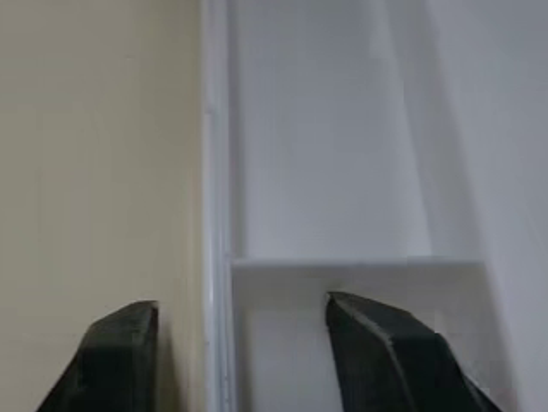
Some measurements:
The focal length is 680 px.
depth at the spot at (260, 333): 3.9 in
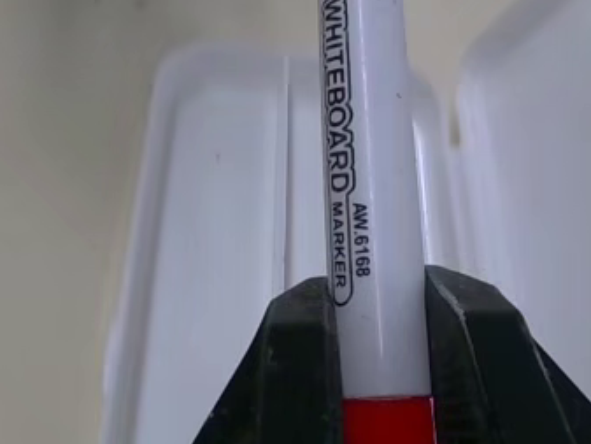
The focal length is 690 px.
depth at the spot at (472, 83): 8.9 in
